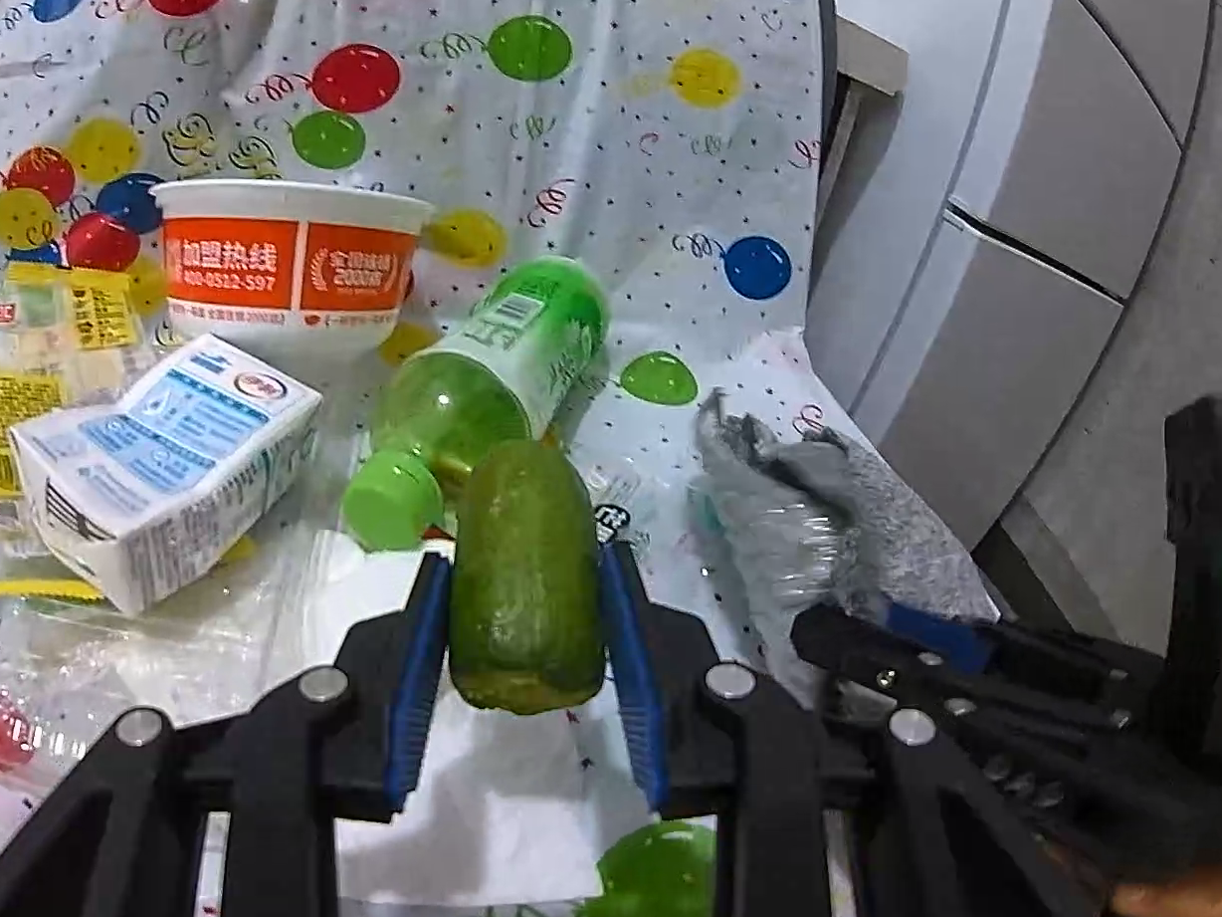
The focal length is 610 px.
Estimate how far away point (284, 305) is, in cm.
23.2
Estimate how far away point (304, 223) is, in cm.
22.2
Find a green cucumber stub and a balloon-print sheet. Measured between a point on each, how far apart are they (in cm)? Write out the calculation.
Green cucumber stub: at (523, 600), depth ≈ 10.8 cm
Balloon-print sheet: at (573, 52), depth ≈ 32.4 cm
Gap across the image ≈ 25.9 cm
Depth gap = 32.4 - 10.8 = 21.6 cm
Total distance = sqrt(gap across the image^2 + depth gap^2) = sqrt(25.9^2 + 21.6^2) = 33.7 cm
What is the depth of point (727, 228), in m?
0.390
